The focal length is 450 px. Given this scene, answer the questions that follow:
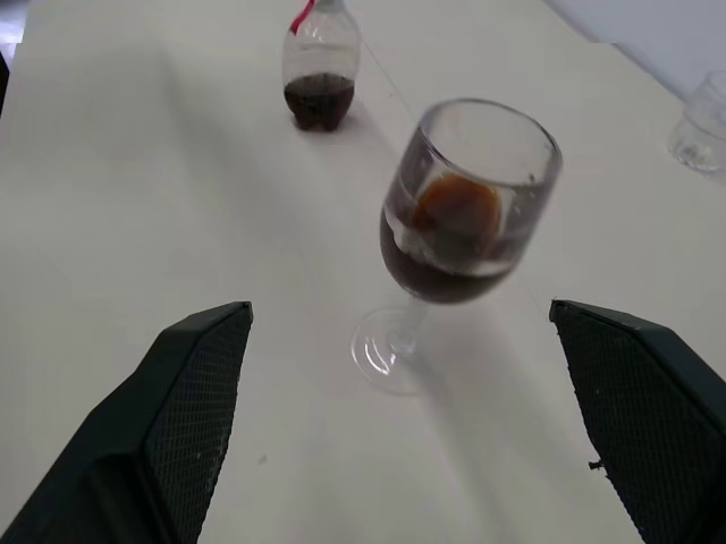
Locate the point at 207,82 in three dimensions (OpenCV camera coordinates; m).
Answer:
(-0.155, -0.197, 0.463)

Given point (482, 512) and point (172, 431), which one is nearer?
point (172, 431)

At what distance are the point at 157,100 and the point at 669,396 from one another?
1.576 ft

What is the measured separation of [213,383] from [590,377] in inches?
2.83

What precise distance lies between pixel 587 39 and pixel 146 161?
0.652 meters

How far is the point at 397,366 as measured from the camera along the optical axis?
296 mm

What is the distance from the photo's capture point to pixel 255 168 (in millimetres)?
393

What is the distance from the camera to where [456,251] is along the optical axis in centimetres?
17.8

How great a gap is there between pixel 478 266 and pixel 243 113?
33.7 centimetres

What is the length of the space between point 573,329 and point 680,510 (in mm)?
38

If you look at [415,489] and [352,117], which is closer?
[415,489]

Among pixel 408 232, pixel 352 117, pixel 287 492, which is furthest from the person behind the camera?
pixel 352 117

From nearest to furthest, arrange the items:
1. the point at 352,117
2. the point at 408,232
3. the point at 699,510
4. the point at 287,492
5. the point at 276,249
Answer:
the point at 699,510 < the point at 408,232 < the point at 287,492 < the point at 276,249 < the point at 352,117

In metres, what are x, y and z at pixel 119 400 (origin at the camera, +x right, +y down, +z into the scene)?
(-0.033, 0.018, 0.063)

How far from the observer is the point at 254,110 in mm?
442

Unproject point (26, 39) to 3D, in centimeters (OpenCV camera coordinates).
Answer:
(-35.6, -25.2, 47.9)

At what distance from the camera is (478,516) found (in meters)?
0.245

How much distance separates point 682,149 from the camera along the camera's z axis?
0.490 meters

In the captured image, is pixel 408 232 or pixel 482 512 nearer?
pixel 408 232

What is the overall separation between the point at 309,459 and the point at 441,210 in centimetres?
16.5

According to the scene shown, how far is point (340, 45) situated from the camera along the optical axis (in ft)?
1.313

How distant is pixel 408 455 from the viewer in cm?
26.1

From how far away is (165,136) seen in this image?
405 mm
